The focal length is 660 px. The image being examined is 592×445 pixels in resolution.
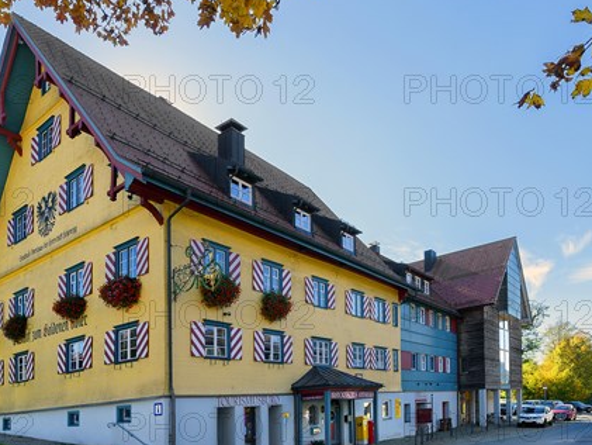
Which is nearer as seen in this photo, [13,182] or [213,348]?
[213,348]

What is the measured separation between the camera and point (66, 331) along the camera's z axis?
2233 cm

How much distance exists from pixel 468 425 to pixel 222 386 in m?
27.3

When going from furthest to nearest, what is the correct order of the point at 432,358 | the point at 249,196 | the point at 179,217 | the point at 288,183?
the point at 432,358 > the point at 288,183 > the point at 249,196 > the point at 179,217

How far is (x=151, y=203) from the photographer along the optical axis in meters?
18.8

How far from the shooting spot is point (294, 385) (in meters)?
23.4

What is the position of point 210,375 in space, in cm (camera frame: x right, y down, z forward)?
(-259, 461, 1963)

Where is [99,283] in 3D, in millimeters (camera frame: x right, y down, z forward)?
(-6399, 1988, 21026)

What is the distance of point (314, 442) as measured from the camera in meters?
23.8

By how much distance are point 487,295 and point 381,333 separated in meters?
15.4

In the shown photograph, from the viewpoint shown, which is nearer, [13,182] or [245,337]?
[245,337]

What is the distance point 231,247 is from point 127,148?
4821mm

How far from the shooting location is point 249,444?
21.4 meters

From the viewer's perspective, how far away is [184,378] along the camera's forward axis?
61.0 ft

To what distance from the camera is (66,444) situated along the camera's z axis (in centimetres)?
2087

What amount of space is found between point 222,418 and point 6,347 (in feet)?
37.4

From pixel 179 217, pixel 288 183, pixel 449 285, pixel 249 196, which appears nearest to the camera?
pixel 179 217

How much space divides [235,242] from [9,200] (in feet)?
37.0

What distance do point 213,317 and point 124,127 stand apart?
6.62 metres

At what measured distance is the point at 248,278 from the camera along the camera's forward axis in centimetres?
2209

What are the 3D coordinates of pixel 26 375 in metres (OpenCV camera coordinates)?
(-10.32, 5.83, 24.48)

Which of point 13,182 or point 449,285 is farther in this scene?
point 449,285

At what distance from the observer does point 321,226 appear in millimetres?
28561
